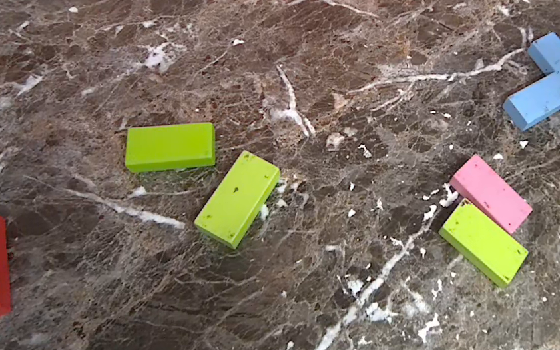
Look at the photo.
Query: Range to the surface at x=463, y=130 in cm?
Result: 35.7
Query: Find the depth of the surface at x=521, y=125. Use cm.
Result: 34.7
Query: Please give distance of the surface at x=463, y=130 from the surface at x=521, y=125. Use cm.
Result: 5.2
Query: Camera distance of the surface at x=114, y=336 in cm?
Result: 32.2
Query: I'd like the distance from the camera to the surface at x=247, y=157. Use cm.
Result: 34.9
